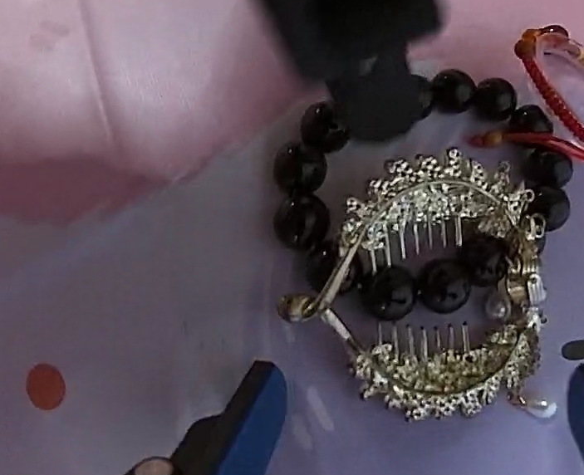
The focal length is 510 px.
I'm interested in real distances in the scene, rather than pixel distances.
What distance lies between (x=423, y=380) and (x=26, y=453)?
11.4 centimetres

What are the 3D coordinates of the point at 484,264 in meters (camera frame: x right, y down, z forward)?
(0.052, 0.008, 0.132)

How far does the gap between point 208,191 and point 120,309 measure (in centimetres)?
4.2

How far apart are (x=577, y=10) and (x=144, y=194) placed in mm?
199

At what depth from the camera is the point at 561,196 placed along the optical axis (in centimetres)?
14.0

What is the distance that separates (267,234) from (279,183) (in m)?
0.015

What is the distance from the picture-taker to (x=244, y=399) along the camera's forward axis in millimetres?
103

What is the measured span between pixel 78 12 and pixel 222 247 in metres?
0.108

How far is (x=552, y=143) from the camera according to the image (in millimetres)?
145

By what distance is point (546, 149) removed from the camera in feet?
0.482

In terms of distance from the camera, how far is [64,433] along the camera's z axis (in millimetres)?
122

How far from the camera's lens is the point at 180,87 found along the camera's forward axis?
0.157m

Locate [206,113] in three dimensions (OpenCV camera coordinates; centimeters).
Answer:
(-2.8, -3.8, 15.5)

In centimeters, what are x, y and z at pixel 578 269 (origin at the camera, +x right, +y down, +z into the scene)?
(9.3, 1.1, 14.8)

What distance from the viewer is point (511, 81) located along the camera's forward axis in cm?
17.0

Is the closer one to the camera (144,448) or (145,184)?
(144,448)

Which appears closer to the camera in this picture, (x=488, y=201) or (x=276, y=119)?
(x=488, y=201)

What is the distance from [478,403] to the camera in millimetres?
130

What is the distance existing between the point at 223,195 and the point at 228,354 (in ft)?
0.147

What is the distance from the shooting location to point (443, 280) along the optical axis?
0.130 meters

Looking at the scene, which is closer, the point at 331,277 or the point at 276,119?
the point at 331,277
